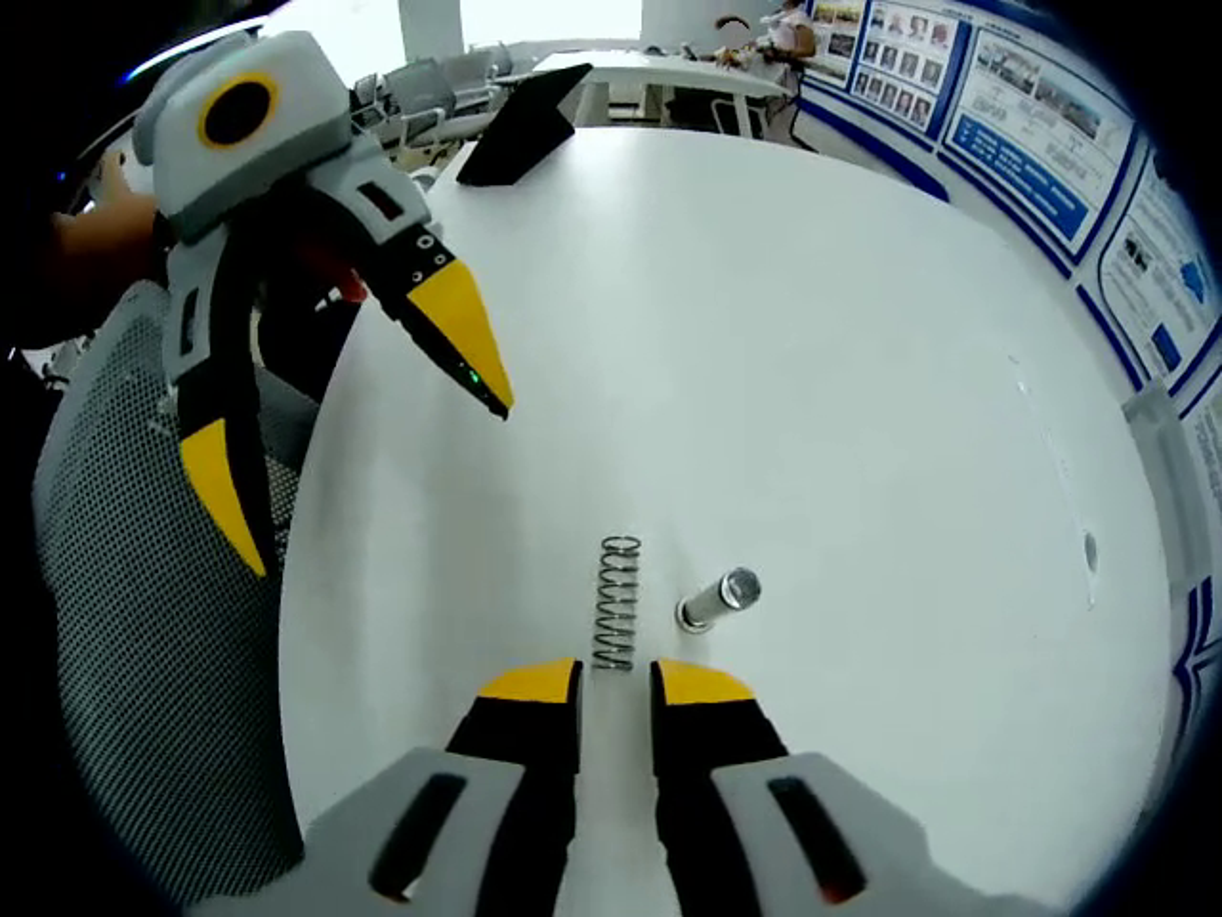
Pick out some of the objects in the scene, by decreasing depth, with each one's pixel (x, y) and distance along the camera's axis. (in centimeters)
- white table: [871, 474]; 18.2 cm
- metal spring: [617, 591]; 15.5 cm
- silver metal cylinder: [739, 589]; 9.8 cm

